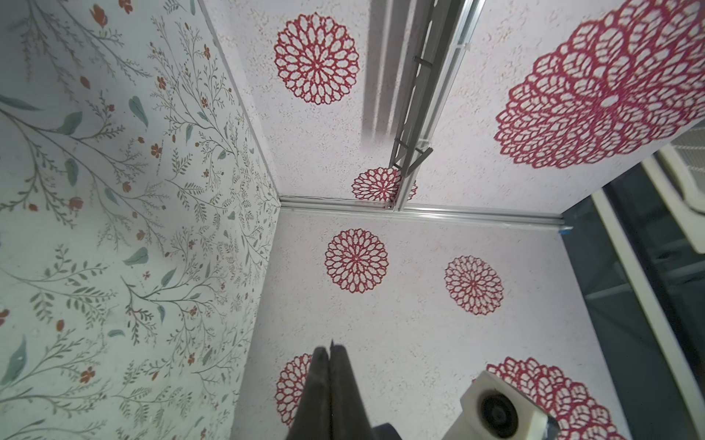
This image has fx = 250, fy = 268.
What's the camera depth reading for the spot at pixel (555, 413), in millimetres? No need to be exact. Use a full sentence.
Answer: In this image, the depth of the spot at pixel (555, 413) is roughly 597 millimetres.
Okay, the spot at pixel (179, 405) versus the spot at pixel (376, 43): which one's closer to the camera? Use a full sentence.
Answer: Comparing the spot at pixel (179, 405) with the spot at pixel (376, 43), the nearer to the camera is the spot at pixel (179, 405).
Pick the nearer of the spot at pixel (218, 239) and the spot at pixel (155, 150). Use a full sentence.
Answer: Between the spot at pixel (155, 150) and the spot at pixel (218, 239), the nearer to the camera turns out to be the spot at pixel (155, 150).
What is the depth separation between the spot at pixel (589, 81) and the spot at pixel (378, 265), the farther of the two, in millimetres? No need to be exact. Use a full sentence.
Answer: The range offset of the spot at pixel (378, 265) beyond the spot at pixel (589, 81) is 343 millimetres.
